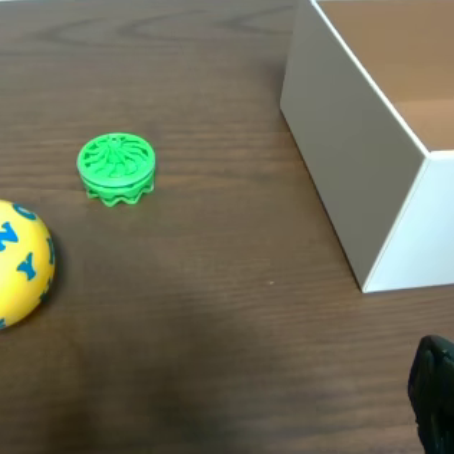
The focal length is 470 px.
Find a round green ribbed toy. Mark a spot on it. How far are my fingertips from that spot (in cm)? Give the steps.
Where the fingertips would meet: at (177, 361), depth ~ 9.5 cm
Round green ribbed toy: at (115, 161), depth ~ 30.9 cm
Forward = object depth - fingertip depth = 30.9 - 9.5 = 21.4 cm
Right of the fingertips ~ -4.3 cm
Down from the fingertips ~ -5.7 cm
Straight-line distance = sqrt(forward**2 + right**2 + down**2) = sqrt(21.4**2 + (-4.3)**2 + (-5.7)**2) = 22.6 cm
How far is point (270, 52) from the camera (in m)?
0.466
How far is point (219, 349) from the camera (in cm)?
24.2
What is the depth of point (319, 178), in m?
0.318
